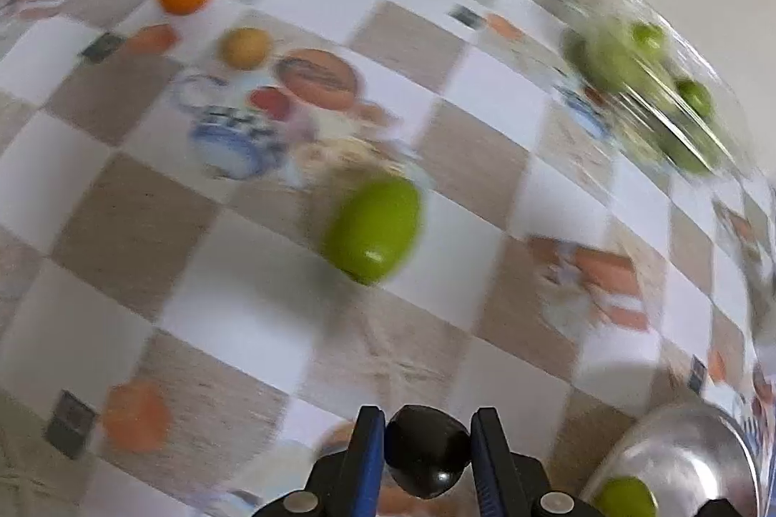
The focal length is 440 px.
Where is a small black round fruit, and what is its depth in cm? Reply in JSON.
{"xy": [426, 462], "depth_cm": 11.3}
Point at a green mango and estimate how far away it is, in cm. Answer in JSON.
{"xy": [376, 229], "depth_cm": 17.4}
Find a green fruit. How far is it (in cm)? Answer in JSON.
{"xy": [626, 505], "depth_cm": 19.0}
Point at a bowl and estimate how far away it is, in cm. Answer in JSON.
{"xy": [701, 444], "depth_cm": 25.0}
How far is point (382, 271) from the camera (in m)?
0.18
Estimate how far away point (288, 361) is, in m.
0.18
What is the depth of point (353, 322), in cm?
19.5
